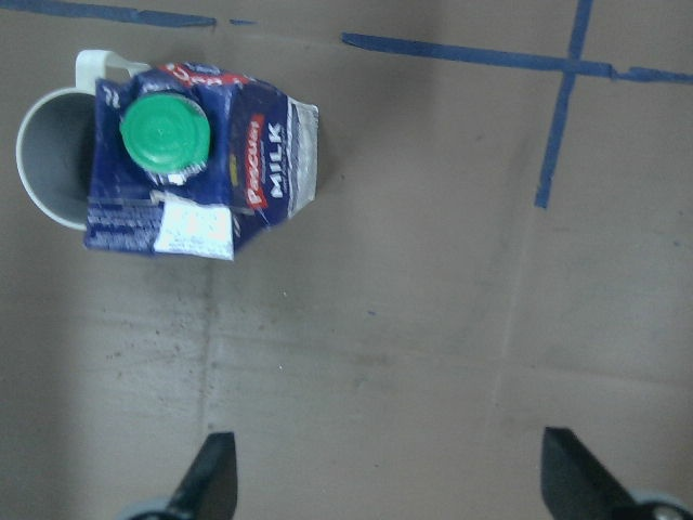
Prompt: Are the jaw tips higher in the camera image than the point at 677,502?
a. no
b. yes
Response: b

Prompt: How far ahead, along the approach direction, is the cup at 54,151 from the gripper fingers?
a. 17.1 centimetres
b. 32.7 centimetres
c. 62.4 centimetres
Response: a

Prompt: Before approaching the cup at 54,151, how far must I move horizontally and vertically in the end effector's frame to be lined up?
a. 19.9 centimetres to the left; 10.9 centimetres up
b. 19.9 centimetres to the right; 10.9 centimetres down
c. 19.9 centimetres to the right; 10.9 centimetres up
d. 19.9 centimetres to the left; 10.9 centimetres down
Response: a

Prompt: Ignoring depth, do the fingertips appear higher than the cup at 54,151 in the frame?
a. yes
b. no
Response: b

